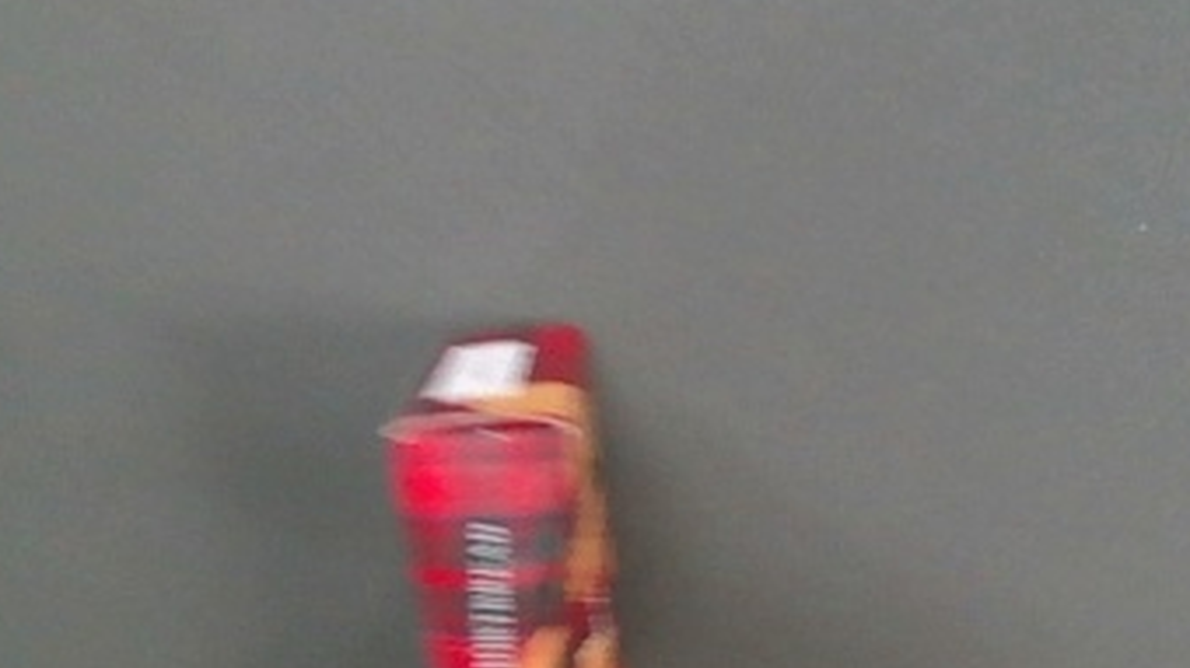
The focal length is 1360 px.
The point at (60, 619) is 0.000 meters above the tabletop.
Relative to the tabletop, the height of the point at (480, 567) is 0.104 meters.
